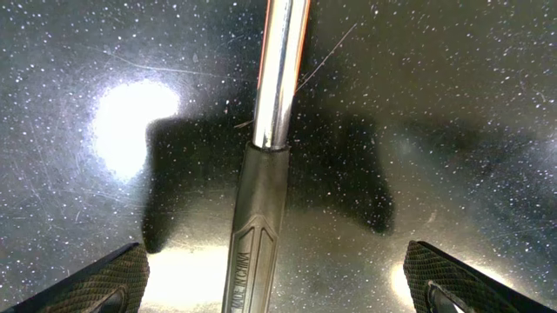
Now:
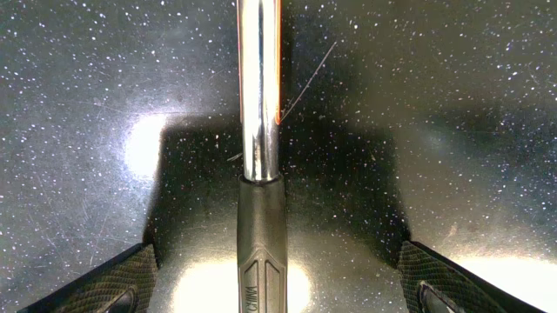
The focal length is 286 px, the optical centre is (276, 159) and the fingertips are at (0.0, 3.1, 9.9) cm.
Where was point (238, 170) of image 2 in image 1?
[244, 138]
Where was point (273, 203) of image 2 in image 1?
[278, 171]
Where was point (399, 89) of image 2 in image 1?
[405, 79]
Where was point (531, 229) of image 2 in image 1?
[497, 222]
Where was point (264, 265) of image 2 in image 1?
[260, 232]
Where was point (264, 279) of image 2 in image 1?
[257, 246]
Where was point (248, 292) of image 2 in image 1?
[240, 258]
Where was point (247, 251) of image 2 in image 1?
[245, 217]
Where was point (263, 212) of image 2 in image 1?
[267, 179]
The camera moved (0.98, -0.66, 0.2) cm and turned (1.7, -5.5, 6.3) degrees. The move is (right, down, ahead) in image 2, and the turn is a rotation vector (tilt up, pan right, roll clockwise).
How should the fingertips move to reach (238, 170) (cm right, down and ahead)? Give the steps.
Match in image 1: (244, 138)
Lens distortion: small
With the camera's turn undone = (244, 138) rotated by (-1.7, 5.5, -6.3) degrees = (270, 149)
Parallax in x = 270 - 238 = 32 px
Pixels from centre = 270 - 276 = -6 px
Depth = (focal length * move right - pixels from centre * move ahead) / parallax = (286 * 0.98 - (-6) * 0.2) / 32 = (280.28 - (-1.2)) / 32 = 281.48 / 32 = 8.8 cm
Right of the camera = (x - centre x) * depth / focal length = (238 - 276) * 8.8 / 286 = -1.2 cm
Down from the camera = (y - centre y) * depth / focal length = (170 - 159) * 8.8 / 286 = 0.3 cm
Offset = (right, down, depth) - fingertips = (-1.2, 0.3, 8.8) - (0.0, 3.1, 9.9) = (-1.2, -2.8, -1.1) cm
Would closing now pinch that exact spot? no
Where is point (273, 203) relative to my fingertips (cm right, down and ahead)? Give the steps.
Match in image 1: (278, 171)
Lens distortion: small
With the camera's turn undone = (278, 171) rotated by (-1.7, 5.5, -6.3) degrees = (307, 178)
Parallax in x = 307 - 273 = 34 px
Pixels from centre = 307 - 276 = 31 px
Depth = (focal length * move right - pixels from centre * move ahead) / parallax = (286 * 0.98 - 31 * 0.2) / 34 = (280.28 - 6.2) / 34 = 274.08 / 34 = 8.1 cm
Right of the camera = (x - centre x) * depth / focal length = (273 - 276) * 8.1 / 286 = -0.1 cm
Down from the camera = (y - centre y) * depth / focal length = (203 - 159) * 8.1 / 286 = 1.2 cm
Offset = (right, down, depth) - fingertips = (-0.1, 1.2, 8.1) - (0.0, 3.1, 9.9) = (-0.1, -1.9, -1.8) cm
Would closing now pinch that exact spot? no
